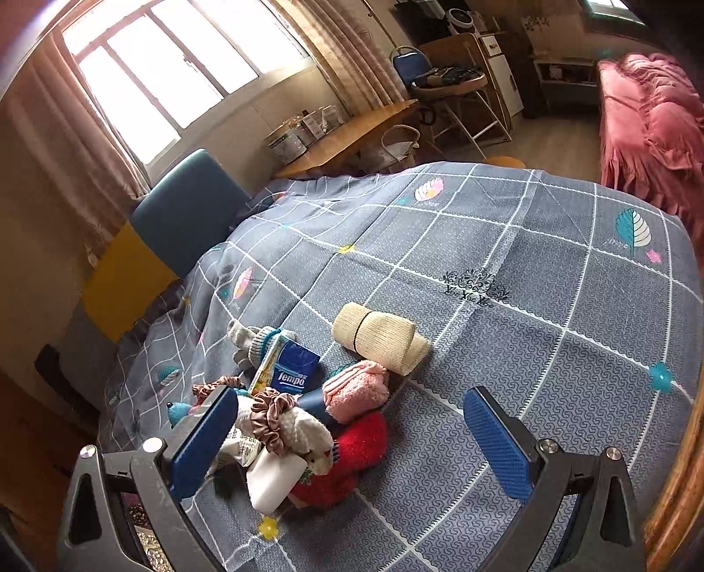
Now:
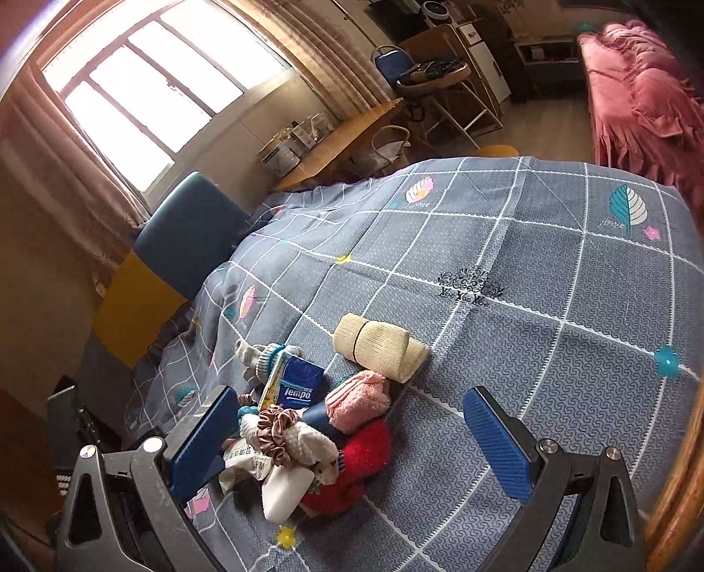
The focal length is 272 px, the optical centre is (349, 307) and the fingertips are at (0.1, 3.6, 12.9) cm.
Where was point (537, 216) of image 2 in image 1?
[545, 227]
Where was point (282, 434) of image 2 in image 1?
[278, 419]
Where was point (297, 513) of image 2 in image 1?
[284, 503]
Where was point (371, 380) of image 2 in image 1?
[372, 370]
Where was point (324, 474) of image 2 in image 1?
[316, 464]
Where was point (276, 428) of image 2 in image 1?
[272, 412]
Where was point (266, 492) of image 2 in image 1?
[253, 479]
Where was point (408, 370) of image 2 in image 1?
[410, 363]
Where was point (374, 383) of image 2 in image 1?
[375, 374]
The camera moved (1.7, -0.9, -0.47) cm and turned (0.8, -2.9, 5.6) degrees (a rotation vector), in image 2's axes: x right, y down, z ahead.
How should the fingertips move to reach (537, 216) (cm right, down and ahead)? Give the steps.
In image 1: (545, 227)
Lens distortion: too large to triangulate
Depth: about 23.3 cm
Right of the camera: about 20.7 cm
Down from the camera: about -10.0 cm
From the fingertips = (right, down, depth) - fingertips = (20.7, -10.0, 23.3) - (0.1, 3.6, 12.9) = (20.6, -13.6, 10.4) cm
Would the fingertips close on that exact spot? no
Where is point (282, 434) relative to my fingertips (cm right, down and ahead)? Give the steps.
In image 1: (278, 419)
Lens distortion: too large to triangulate
Depth: about 19.0 cm
Right of the camera: about -5.3 cm
Down from the camera: about 9.9 cm
From the fingertips = (right, down, depth) - fingertips = (-5.3, 9.9, 19.0) - (0.1, 3.6, 12.9) = (-5.4, 6.3, 6.1) cm
Would the fingertips close on that exact spot? no
